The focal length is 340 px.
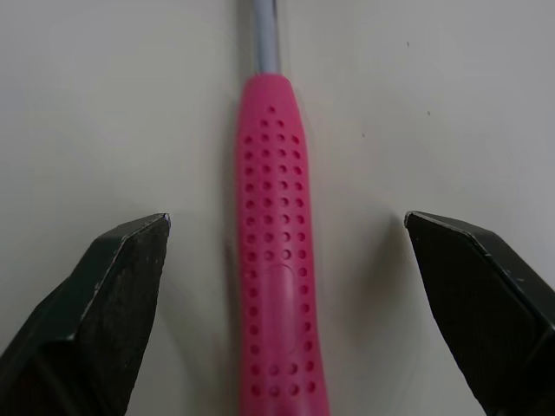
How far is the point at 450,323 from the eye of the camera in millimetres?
78

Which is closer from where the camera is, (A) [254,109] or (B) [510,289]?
(B) [510,289]

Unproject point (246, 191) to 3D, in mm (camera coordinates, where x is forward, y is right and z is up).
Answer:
(100, -9, 5)

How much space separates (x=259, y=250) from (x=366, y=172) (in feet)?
0.15

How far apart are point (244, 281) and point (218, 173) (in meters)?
0.04

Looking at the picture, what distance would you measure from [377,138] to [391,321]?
60mm

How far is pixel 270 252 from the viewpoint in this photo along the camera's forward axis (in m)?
0.09

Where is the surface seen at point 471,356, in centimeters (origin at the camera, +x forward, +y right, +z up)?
(7.1, 4.0, -3.1)

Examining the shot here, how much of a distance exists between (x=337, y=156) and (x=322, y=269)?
0.125 feet

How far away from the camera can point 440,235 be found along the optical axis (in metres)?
0.08

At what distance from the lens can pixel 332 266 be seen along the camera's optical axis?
0.11m

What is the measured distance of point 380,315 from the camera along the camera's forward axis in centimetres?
10.3

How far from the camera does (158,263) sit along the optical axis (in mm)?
87

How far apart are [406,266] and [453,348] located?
0.105 feet

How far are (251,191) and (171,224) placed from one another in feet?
0.10

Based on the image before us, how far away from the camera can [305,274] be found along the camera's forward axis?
9.6cm

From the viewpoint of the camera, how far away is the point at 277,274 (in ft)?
0.30

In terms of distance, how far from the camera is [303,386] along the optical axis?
8.4cm

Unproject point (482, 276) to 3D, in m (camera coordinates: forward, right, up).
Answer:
(0.066, 0.040, -0.013)

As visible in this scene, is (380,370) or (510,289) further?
(380,370)

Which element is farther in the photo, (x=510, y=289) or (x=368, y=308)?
(x=368, y=308)
